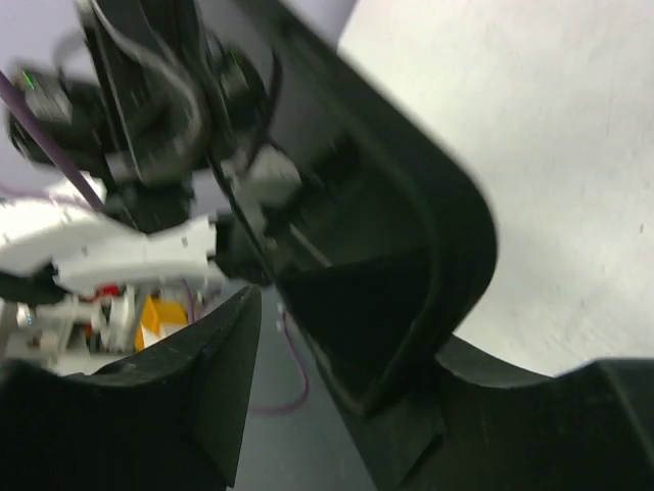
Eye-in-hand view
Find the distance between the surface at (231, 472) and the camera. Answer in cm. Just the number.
10.2

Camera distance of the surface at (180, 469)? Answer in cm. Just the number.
7.0

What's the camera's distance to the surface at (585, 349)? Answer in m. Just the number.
0.275

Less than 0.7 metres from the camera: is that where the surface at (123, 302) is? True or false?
False

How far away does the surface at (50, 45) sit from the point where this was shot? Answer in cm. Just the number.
53.5

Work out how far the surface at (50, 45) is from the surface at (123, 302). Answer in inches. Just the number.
38.8

